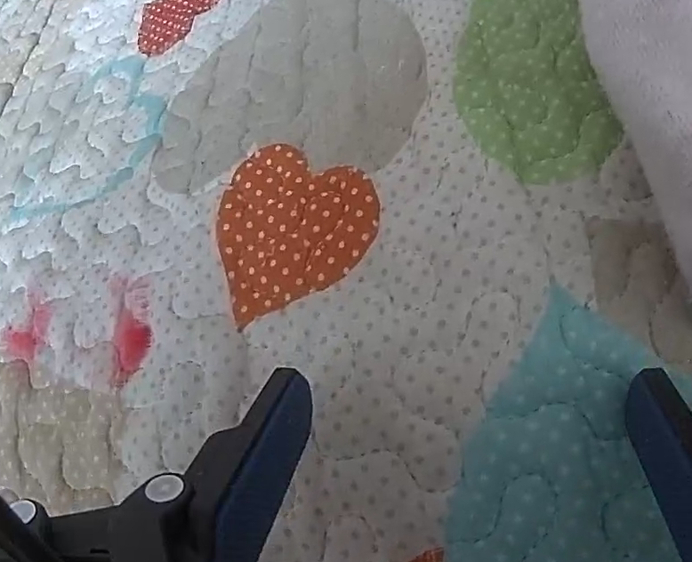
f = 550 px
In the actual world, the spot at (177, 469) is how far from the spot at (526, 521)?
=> 9.0 cm
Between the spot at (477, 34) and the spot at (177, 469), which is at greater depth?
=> The spot at (477, 34)
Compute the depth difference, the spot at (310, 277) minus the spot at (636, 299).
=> 3.7 cm
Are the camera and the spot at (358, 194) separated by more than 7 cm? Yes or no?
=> Yes
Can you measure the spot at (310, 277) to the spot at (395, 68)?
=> 8.3 cm
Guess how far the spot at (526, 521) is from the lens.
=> 10.9 cm
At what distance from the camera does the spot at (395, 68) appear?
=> 18.3 cm
